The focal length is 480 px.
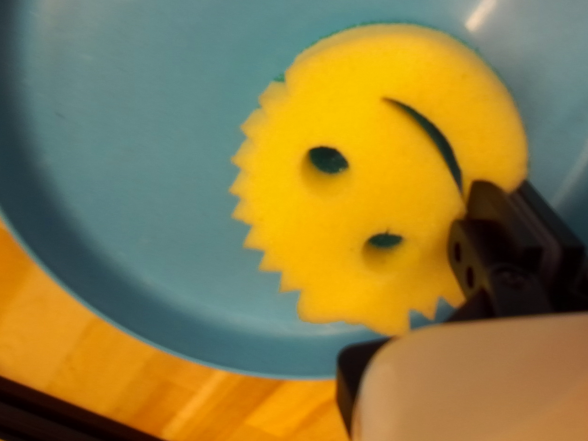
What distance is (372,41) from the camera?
0.453 ft

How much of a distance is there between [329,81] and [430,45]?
0.097ft

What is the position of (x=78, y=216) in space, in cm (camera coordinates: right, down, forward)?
(-9.1, -0.2, 20.7)

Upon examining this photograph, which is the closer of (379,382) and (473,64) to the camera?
(379,382)

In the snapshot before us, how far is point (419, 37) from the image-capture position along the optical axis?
137mm

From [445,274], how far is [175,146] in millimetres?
113

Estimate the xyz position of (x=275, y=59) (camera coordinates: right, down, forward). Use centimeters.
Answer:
(-0.7, -5.9, 17.7)

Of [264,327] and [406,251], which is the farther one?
[264,327]

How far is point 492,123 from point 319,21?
0.232ft

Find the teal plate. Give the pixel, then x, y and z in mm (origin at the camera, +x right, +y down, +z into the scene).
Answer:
(75, 186), at (-90, -14, 201)

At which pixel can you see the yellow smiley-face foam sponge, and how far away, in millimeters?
(362,179), 154 millimeters

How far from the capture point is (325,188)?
0.529 feet

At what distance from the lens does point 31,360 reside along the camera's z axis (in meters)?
0.258

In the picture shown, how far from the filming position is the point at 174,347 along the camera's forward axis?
221mm

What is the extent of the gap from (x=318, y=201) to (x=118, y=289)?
11.0 centimetres

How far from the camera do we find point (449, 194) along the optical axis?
0.493 feet

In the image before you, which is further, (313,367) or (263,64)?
(313,367)

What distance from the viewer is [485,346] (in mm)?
74

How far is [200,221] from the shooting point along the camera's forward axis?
211 mm
